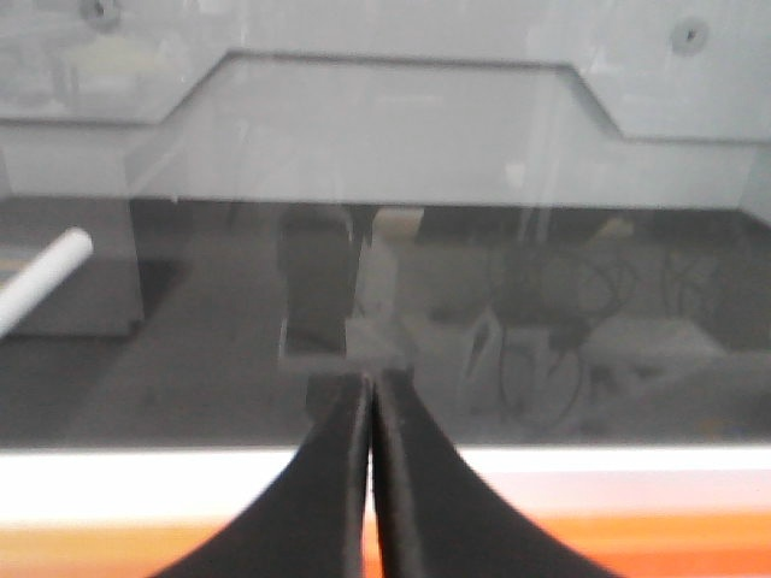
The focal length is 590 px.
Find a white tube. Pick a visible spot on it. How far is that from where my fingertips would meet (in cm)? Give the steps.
Where the fingertips would meet: at (375, 412), depth ≈ 12.0 cm
White tube: at (42, 282), depth ≈ 63.0 cm
Forward = object depth - fingertip depth = 63.0 - 12.0 = 51.0 cm
Right of the fingertips ≈ -35.3 cm
Down from the fingertips ≈ -1.3 cm
Total distance = √(forward² + right² + down²) = √(51.0² + (-35.3)² + (-1.3)²) = 62.0 cm
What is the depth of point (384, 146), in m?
0.955
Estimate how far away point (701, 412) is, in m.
0.511
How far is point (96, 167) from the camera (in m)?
0.943
